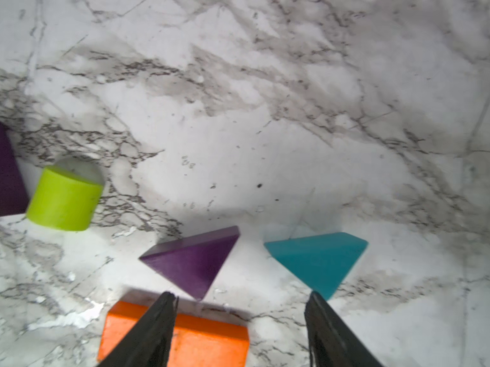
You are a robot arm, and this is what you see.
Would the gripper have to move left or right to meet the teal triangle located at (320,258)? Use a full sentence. With respect to the fingers, the teal triangle located at (320,258) is located on the right.
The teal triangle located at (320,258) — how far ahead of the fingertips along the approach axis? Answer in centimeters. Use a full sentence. The fingertips would draw even with the teal triangle located at (320,258) after a forward move of 3.1 centimeters.
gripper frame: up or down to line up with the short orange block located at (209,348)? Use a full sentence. In the gripper's frame, pointing straight at the short orange block located at (209,348) requires the gripper to move down.
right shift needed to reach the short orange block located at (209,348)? no
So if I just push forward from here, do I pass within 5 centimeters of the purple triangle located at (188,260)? yes
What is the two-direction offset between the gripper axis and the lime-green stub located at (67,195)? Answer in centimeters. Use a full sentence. Aligning the claw with the lime-green stub located at (67,195) in the tool frame takes 10.5 centimeters to the left and 2.7 centimeters up.
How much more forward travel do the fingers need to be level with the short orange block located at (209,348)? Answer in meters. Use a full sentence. Projected onto the approach axis, the distance from the fingertips to the short orange block located at (209,348) comes to 0.015 meters.
